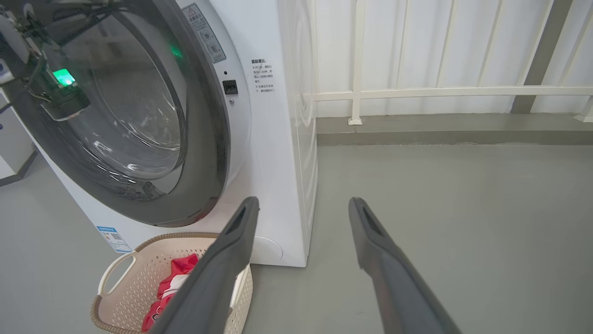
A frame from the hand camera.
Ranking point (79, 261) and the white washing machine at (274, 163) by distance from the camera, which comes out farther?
Point (79, 261), I'd say.
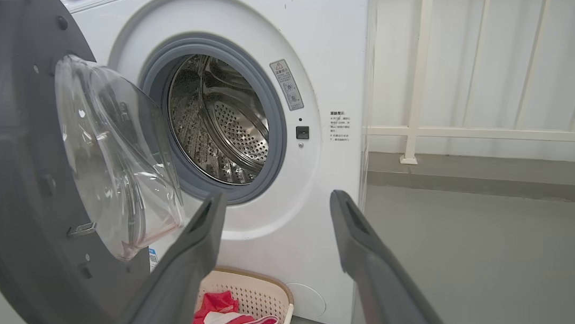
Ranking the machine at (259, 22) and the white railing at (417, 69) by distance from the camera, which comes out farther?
The white railing, I'd say.
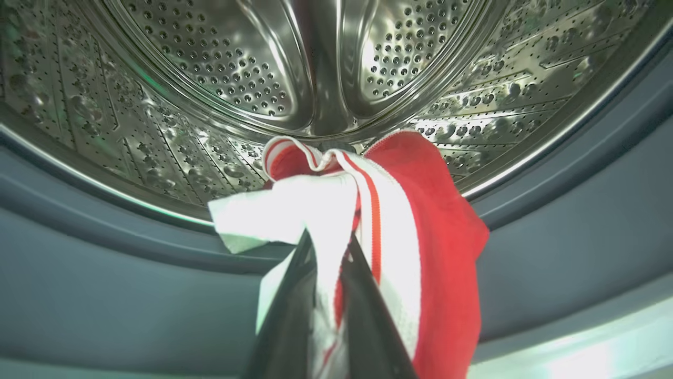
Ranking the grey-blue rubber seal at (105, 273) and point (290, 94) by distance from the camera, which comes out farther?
Point (290, 94), I'd say.
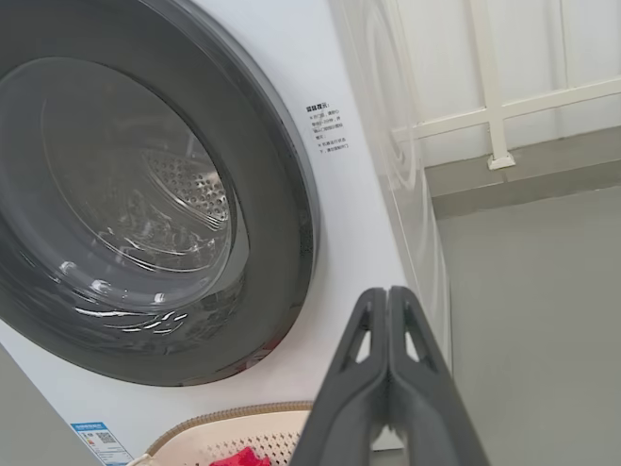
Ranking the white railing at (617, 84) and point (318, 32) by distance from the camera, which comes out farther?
The white railing at (617, 84), I'd say.
